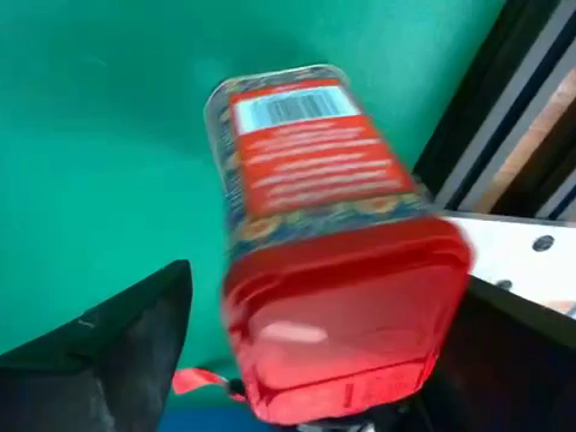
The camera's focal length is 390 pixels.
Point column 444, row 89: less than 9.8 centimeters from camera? No.
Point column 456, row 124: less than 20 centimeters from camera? Yes.
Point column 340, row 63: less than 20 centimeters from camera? Yes.
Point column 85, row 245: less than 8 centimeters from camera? No.
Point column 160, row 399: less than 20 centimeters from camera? Yes.
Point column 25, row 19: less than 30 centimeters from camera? Yes.
